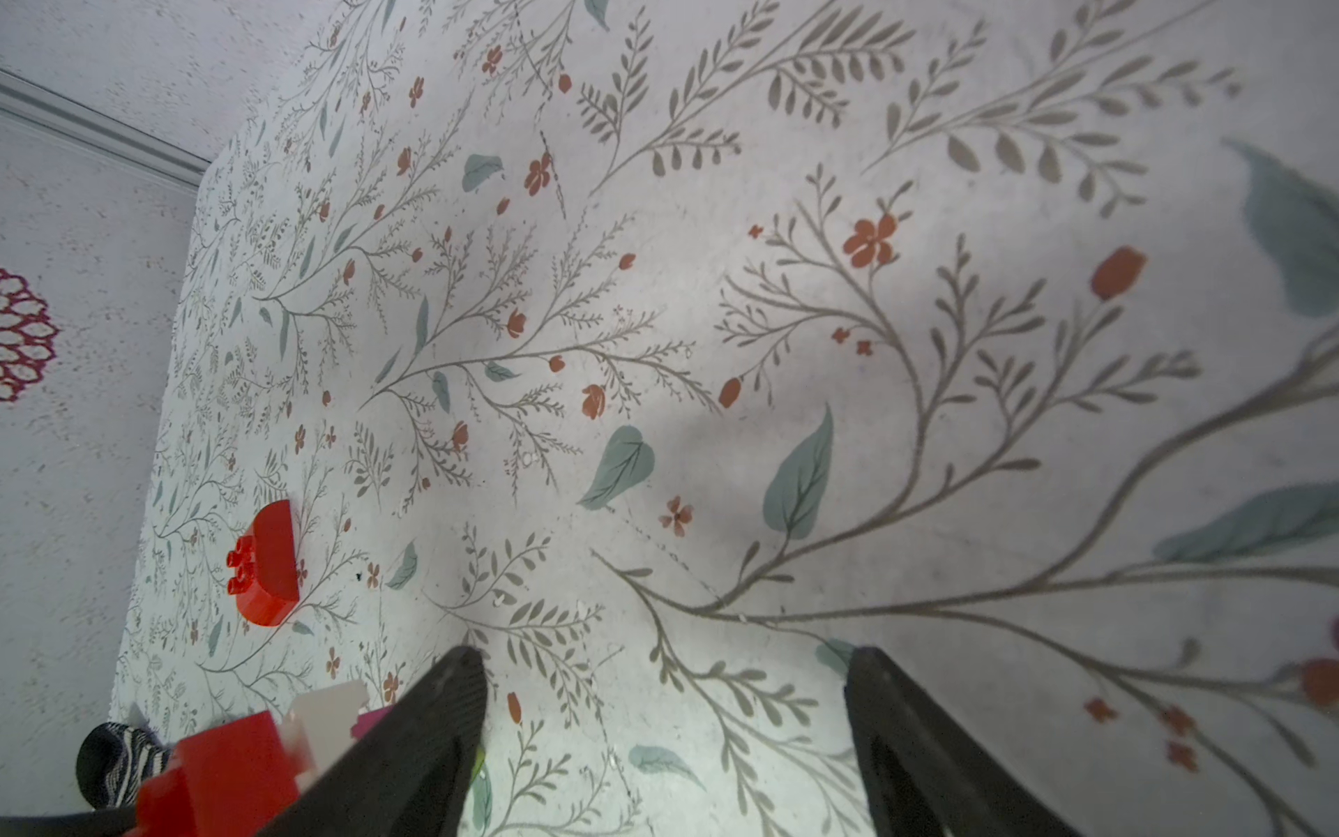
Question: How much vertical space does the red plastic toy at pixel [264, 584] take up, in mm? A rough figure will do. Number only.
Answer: 23

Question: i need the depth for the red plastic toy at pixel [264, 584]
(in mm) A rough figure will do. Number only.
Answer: 268

